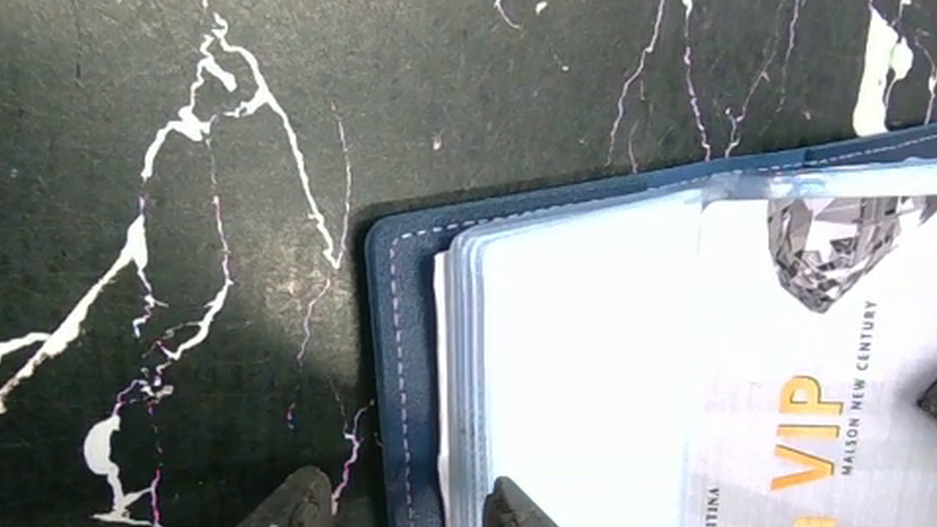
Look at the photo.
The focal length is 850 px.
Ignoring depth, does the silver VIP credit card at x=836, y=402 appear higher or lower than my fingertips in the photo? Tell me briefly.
In the photo, the silver VIP credit card at x=836, y=402 appears higher than the fingertips.
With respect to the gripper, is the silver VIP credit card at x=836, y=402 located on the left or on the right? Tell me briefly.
Right!
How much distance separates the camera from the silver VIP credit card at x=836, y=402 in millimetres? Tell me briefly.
Approximately 171 millimeters.
